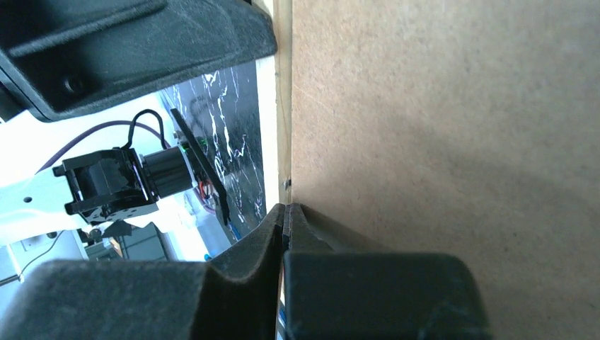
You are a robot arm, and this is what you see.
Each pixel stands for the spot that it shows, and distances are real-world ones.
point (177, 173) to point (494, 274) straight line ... 37.7 cm
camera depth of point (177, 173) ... 38.8 cm
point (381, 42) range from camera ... 7.4 cm
